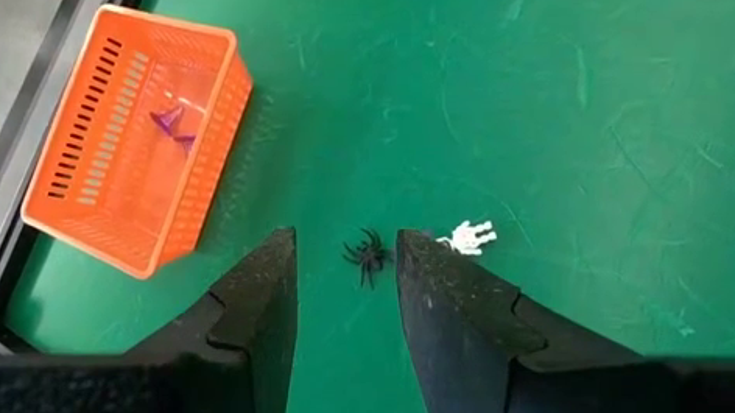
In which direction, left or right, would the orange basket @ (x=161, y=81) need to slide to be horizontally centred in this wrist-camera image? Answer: Right
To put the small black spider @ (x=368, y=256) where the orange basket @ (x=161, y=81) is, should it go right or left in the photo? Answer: Left
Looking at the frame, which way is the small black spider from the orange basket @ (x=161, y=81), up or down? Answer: Down
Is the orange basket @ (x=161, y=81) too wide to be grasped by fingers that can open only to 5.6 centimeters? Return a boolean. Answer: True
